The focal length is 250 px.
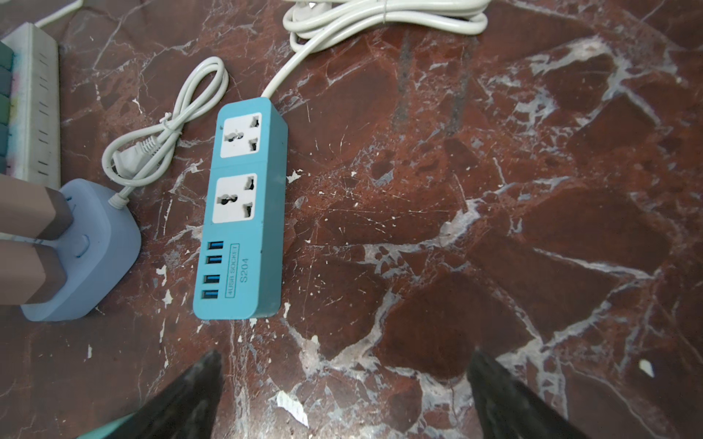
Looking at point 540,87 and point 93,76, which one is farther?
point 93,76

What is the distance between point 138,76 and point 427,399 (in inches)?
16.60

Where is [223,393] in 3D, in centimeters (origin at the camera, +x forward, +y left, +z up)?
(17.8, 8.5, -11.6)

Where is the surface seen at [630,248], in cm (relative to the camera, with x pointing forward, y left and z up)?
(14.6, -17.0, -1.5)

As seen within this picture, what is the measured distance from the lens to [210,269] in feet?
0.564

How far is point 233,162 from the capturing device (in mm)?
191

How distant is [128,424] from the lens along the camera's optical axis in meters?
0.064

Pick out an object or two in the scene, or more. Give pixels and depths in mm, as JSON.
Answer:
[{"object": "blue power strip", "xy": [244, 212], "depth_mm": 177}]

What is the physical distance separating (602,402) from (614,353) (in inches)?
1.00

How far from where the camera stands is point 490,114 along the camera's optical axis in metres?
0.186

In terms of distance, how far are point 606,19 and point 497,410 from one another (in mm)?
267

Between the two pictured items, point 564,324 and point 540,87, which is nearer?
point 564,324

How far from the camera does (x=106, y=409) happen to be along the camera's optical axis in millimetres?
196

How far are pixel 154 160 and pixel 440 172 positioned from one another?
256mm

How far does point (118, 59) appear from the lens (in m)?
0.315

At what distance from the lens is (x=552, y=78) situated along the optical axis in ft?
0.598

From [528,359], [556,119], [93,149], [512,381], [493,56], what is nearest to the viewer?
[512,381]

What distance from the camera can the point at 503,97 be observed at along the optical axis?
187mm
